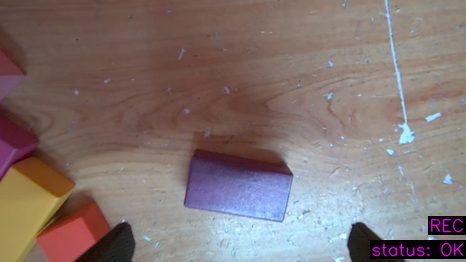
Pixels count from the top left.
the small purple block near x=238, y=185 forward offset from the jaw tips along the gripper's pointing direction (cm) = 3.2
